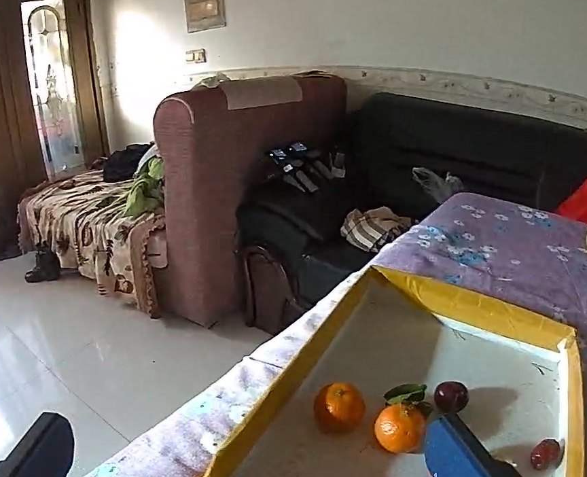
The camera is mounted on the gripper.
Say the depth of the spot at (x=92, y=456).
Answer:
3.4 ft.
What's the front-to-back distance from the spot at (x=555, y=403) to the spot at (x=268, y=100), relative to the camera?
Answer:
3.9 ft.
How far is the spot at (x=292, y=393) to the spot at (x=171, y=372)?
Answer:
4.0 ft.
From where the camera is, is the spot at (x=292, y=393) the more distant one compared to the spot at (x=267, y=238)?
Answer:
Nope.
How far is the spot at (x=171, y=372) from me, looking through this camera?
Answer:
4.6 ft.
